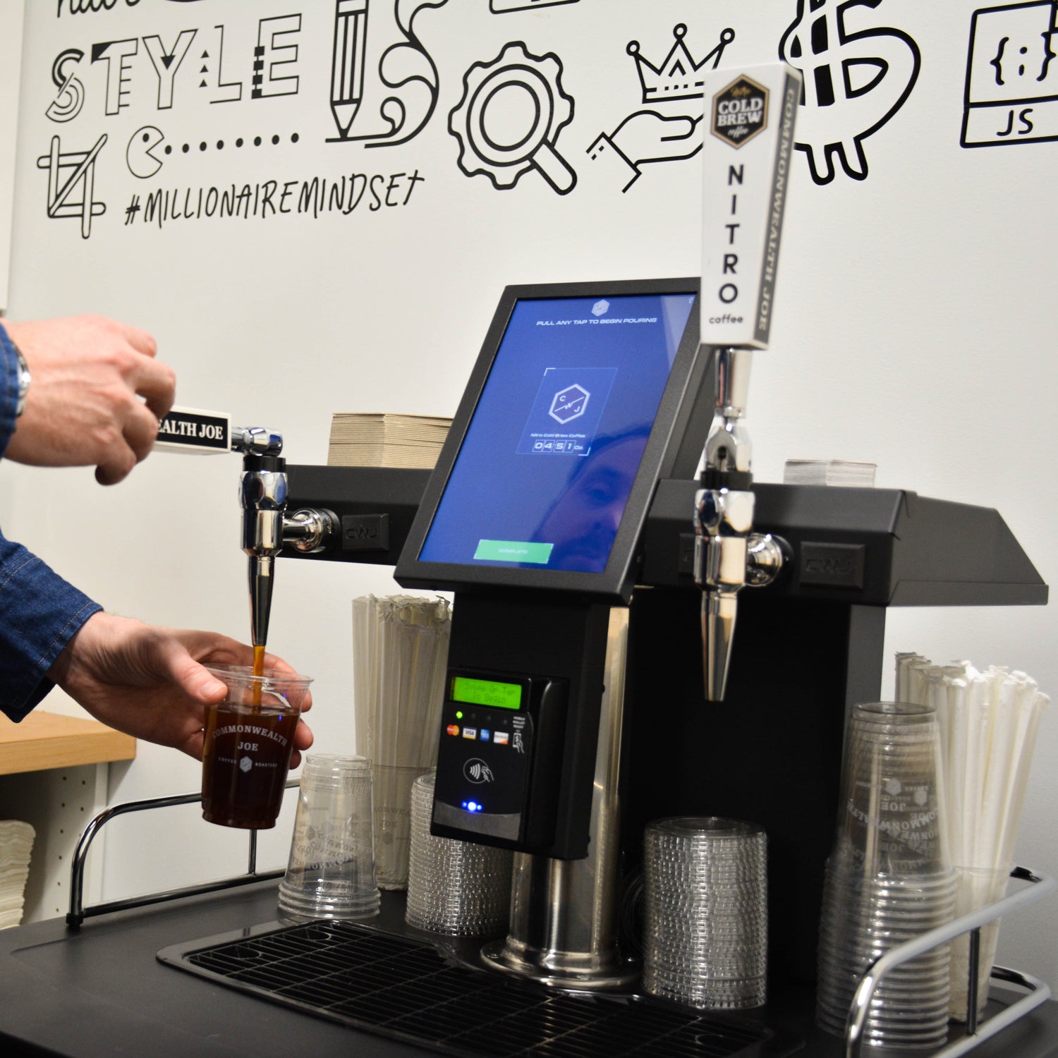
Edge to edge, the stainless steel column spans 7 centimetres.
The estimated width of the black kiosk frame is 15 centimetres.
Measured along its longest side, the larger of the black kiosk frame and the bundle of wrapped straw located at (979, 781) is the black kiosk frame.
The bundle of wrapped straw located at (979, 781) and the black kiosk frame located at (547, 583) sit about 31 centimetres from each other.
